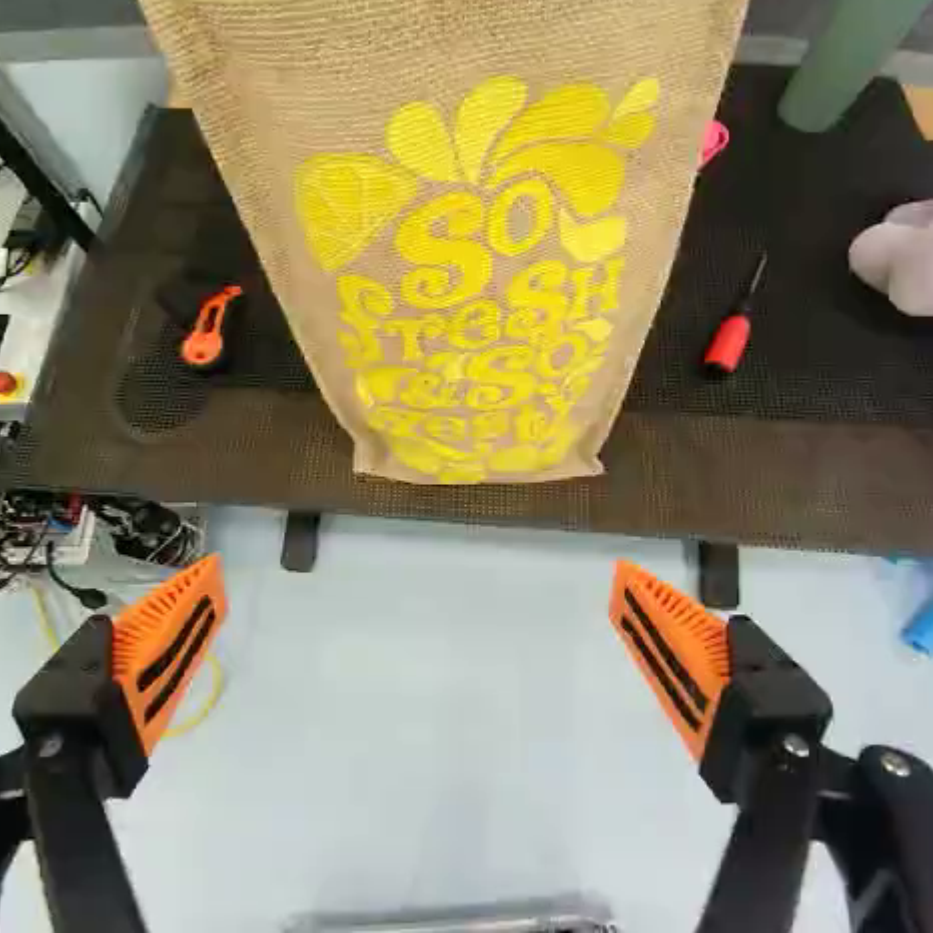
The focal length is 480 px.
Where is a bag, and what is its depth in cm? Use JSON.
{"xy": [479, 273], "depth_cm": 23.3}
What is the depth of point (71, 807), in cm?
9.2
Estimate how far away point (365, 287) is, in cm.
22.9
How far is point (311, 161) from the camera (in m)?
0.181
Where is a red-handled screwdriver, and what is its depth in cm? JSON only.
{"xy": [729, 341], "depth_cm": 43.7}
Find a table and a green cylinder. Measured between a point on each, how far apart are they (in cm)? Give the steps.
Table: pixel (879, 497), depth ≈ 41.1 cm
Green cylinder: pixel (855, 51), depth ≈ 48.5 cm
Difference across the image ≈ 47.9 cm
Depth difference = 48.5 − 41.1 = 7.4 cm
Distance = √(difference across the image² + depth difference²) = √(47.9² + 7.4²) = 48.5 cm
